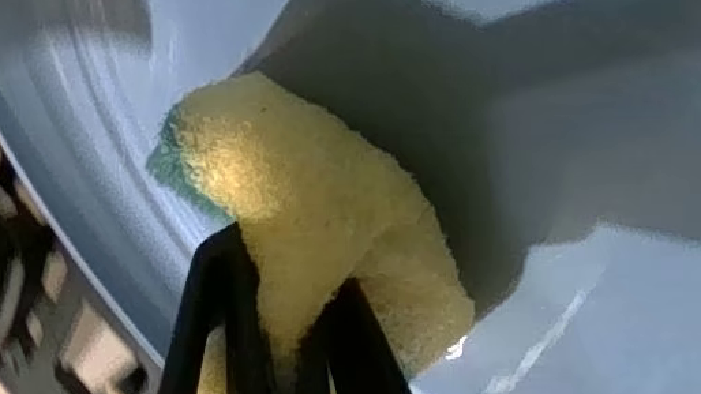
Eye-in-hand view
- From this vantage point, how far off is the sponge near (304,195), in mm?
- Around 124 mm.
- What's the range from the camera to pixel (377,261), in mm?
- Around 128 mm.
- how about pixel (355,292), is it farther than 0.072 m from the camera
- Yes.
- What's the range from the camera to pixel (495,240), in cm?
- Around 14.8 cm.
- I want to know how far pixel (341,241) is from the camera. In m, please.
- Around 0.123 m.
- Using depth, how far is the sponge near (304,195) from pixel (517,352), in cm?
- Around 5.7 cm.
